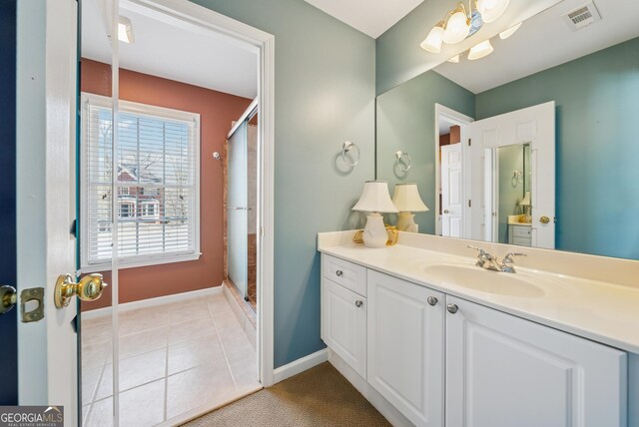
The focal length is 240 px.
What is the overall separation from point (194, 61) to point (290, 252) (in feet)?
6.92

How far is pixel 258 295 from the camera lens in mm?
1518

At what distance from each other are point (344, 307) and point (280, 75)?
149 cm

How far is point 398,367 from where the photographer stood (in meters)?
1.12

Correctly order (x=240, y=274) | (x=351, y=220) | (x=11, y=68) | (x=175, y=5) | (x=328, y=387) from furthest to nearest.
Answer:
(x=240, y=274) > (x=351, y=220) > (x=328, y=387) > (x=175, y=5) > (x=11, y=68)

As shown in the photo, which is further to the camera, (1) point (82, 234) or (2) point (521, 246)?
(2) point (521, 246)

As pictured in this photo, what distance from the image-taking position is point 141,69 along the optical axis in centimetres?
245

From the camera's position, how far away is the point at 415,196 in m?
1.76

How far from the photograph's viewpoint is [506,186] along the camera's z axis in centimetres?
129

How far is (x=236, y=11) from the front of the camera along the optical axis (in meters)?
1.36

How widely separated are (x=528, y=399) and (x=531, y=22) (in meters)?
1.59

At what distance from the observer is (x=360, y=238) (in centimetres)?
183

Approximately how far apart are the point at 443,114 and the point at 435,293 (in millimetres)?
1214

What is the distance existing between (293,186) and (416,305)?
0.99 m

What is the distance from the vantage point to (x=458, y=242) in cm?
147

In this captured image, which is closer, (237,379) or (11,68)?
(11,68)

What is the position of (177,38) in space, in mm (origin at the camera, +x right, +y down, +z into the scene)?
(-1166, -1436, 1979)

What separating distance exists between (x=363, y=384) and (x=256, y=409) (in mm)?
621

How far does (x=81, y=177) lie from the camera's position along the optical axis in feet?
2.47

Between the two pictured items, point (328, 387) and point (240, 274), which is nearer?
point (328, 387)

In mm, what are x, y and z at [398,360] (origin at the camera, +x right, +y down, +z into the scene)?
(369, 685, 1124)

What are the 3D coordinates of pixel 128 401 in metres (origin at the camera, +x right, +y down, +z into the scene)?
(-1.09, 1.07, 1.38)

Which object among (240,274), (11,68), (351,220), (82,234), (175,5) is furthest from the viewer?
(240,274)
